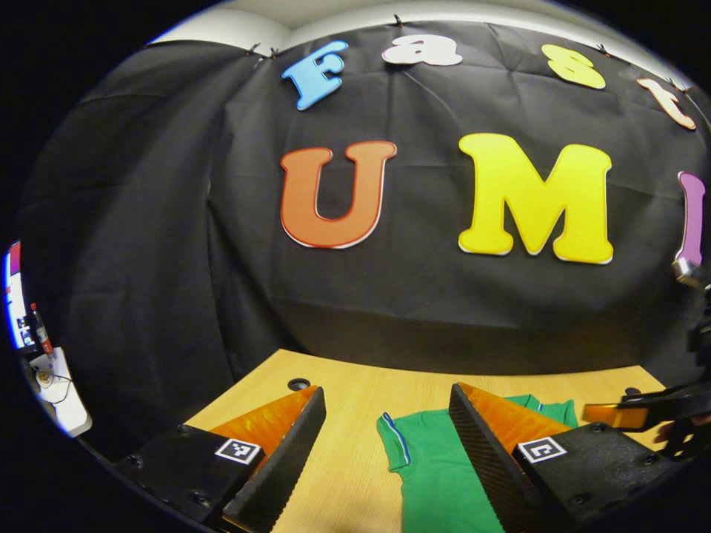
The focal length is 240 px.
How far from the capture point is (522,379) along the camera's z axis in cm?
35.5

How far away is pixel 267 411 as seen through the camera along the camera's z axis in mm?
86

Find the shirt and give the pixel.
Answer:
(438, 474)

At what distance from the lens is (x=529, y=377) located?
1.161 ft

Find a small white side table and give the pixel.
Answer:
(61, 396)

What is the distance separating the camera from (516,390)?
0.322 m

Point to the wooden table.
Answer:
[346, 459]

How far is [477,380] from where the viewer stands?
0.387 metres

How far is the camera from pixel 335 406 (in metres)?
0.337
